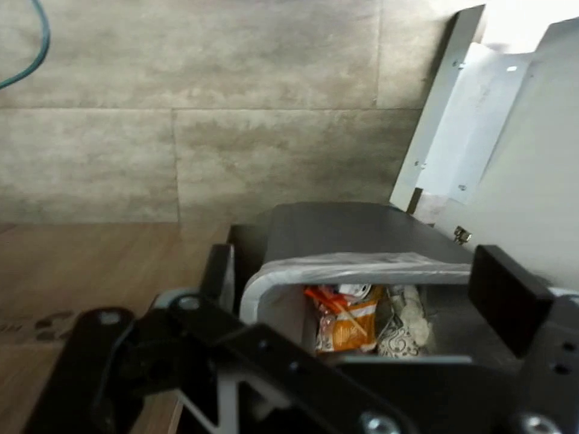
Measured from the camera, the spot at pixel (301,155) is 1.014 m away.
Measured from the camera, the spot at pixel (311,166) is 1.023 m away.
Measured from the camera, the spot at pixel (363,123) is 1.000 m away.
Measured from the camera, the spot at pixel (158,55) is 0.932 m away.
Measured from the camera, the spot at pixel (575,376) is 0.085 m away.
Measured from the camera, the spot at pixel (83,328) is 0.102 m away.
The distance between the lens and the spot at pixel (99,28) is 0.909 m.
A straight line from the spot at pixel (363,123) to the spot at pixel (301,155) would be 0.155 m long.
